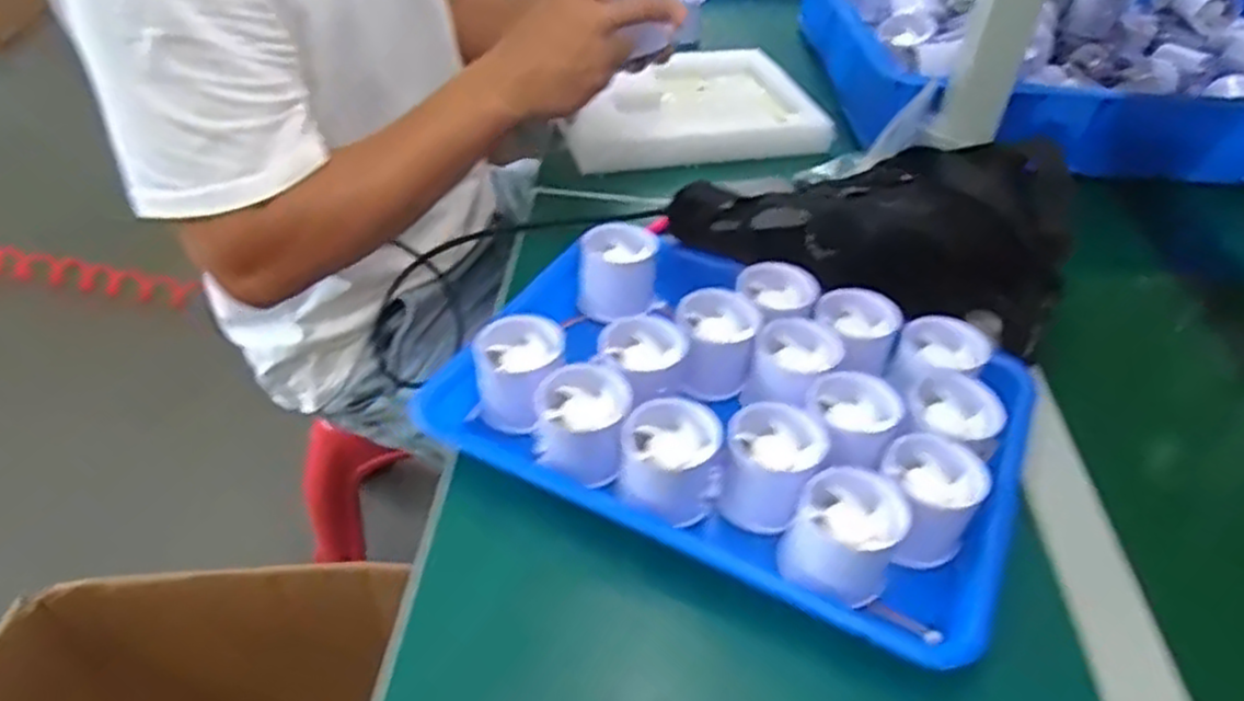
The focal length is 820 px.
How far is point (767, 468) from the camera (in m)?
0.442
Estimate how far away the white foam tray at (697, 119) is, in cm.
83.5
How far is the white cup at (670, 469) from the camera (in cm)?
46.5
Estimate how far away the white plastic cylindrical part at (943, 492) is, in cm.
45.0
